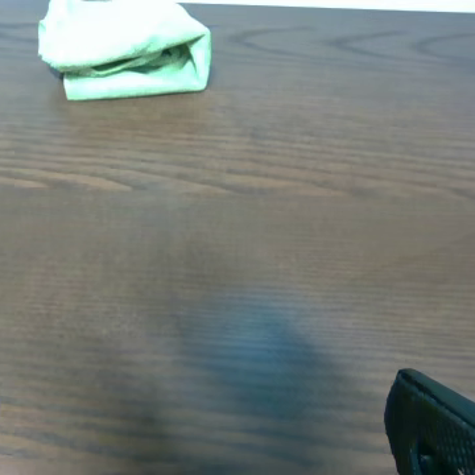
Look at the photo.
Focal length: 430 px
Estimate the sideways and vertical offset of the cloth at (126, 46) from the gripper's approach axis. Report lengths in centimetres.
5.1 centimetres left, then 5.9 centimetres up
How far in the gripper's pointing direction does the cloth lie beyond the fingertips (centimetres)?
32.4 centimetres
